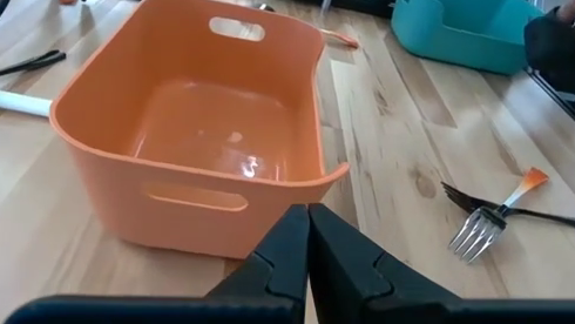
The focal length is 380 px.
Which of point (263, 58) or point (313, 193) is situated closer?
point (313, 193)

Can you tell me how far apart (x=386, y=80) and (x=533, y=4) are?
321 mm

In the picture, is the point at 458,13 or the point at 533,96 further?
the point at 458,13

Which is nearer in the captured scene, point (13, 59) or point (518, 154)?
point (13, 59)

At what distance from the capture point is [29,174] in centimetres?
23.5

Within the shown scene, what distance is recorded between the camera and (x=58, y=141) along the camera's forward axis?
0.856ft

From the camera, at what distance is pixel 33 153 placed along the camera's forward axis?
0.813 ft

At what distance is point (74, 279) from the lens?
192 millimetres

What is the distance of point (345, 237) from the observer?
3.21 inches

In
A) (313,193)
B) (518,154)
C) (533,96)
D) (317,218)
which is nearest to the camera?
(317,218)

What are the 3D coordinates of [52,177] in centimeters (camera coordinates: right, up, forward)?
(-15.0, -1.0, 23.7)

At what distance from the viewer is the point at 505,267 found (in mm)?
267

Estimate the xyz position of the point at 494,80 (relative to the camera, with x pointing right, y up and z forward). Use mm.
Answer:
(280, 111, 519)

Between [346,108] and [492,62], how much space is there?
0.900 ft

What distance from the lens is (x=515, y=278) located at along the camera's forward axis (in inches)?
10.29

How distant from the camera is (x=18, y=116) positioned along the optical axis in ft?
0.885

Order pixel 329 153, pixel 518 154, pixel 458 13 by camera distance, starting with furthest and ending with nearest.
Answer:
1. pixel 458 13
2. pixel 518 154
3. pixel 329 153

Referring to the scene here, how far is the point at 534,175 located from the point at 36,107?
421 millimetres

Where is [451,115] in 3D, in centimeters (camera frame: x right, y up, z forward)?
(17.8, 5.1, 41.8)

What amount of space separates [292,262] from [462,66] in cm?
54.3

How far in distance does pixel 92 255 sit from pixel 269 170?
131 millimetres

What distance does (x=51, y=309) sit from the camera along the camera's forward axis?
33mm

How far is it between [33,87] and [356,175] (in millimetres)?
271
